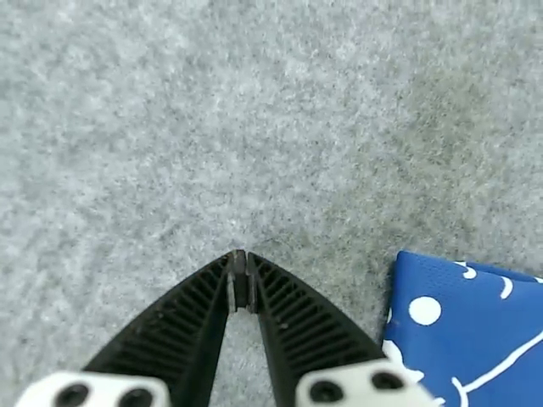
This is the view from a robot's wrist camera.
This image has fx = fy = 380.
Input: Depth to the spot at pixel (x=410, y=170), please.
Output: The depth is 0.147m.
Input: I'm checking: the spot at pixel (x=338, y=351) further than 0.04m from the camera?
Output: yes
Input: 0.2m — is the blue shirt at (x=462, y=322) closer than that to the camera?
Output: yes
